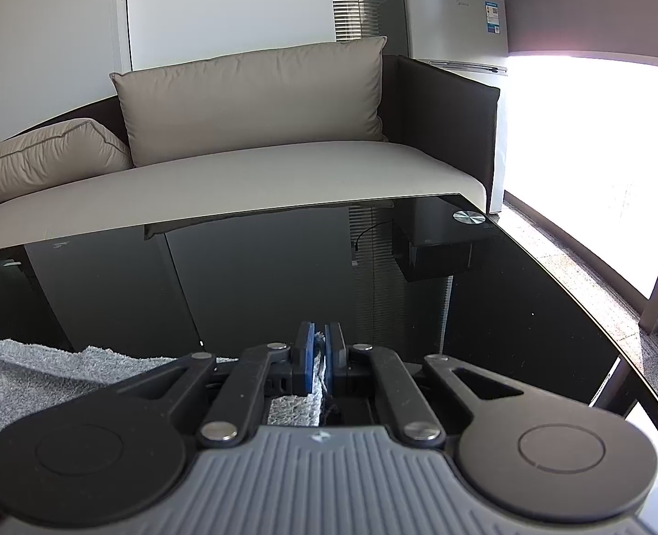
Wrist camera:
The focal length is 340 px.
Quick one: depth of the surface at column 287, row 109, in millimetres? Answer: 1026 millimetres or so.
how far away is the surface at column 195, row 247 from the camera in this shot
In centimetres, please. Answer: Close to 36.6 centimetres.
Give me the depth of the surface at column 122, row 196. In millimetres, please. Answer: Somewhere near 787 millimetres.
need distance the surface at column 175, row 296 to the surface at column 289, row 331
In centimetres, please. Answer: 12.3 centimetres
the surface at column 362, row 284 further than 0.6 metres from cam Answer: no
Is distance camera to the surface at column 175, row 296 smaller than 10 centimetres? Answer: no
